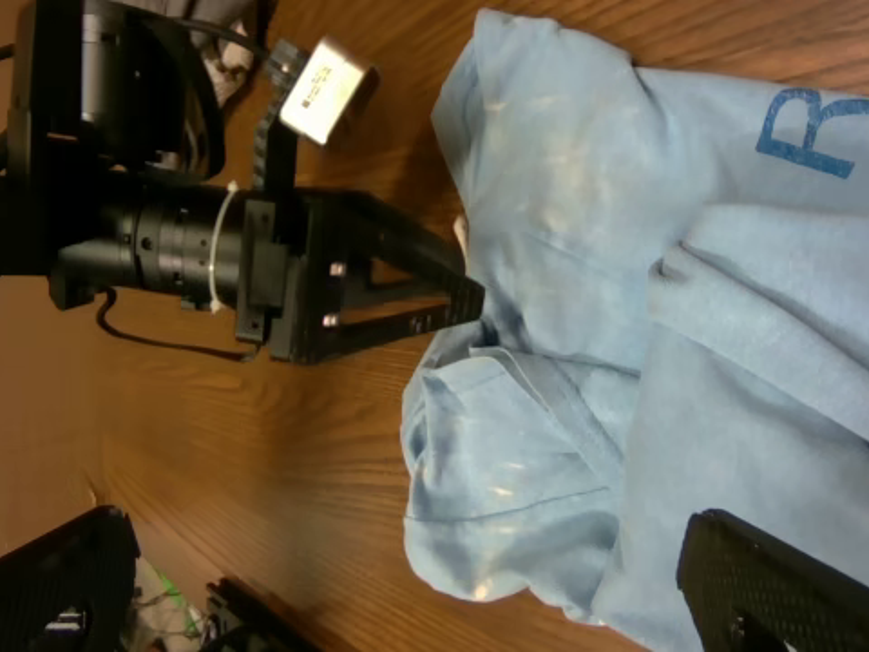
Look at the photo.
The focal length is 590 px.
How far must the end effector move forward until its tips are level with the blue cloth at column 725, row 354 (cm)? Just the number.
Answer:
9.7
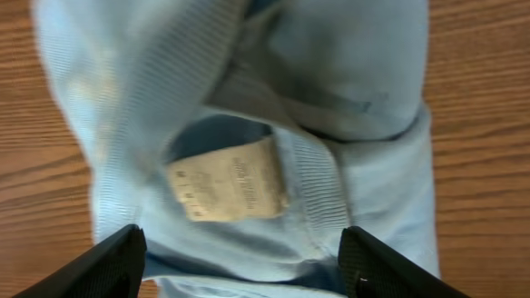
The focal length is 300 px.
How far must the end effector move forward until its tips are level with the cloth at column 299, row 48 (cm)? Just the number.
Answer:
6.9
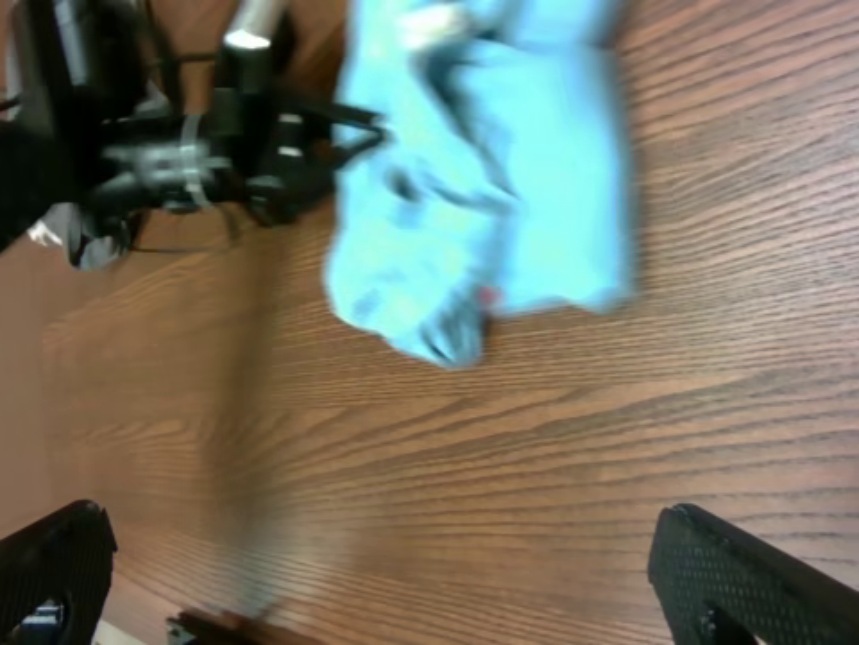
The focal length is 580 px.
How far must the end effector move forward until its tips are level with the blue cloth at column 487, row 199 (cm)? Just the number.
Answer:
22.1
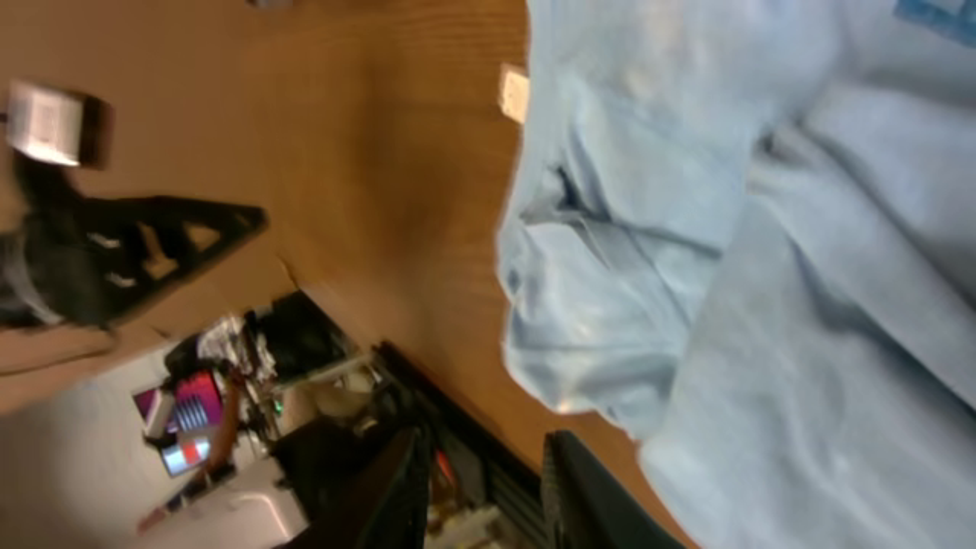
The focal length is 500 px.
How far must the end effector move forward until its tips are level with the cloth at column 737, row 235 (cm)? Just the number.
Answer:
10.9
